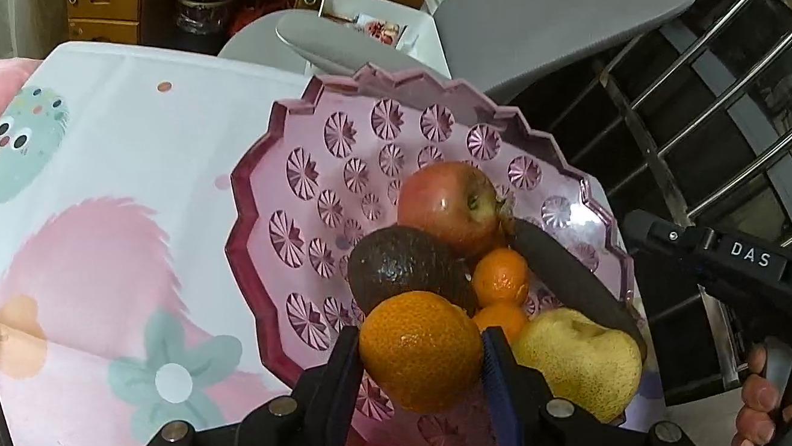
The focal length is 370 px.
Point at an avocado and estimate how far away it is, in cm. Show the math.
Pixel: (397, 258)
Edges: (348, 269), (466, 270)
Size in pixels = sqrt((466 - 348)^2 + (270 - 269)^2) = 118 px
Physical size ≈ 6.3 cm
Depth = focal length * physical size / size in pixels = 370 * 6.3 / 118 = 19.8 cm
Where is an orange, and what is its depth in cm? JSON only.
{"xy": [420, 348], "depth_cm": 9.7}
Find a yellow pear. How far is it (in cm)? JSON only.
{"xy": [588, 364], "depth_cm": 15.0}
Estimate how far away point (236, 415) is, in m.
0.159
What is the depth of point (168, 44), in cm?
96.6
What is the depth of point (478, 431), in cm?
16.5
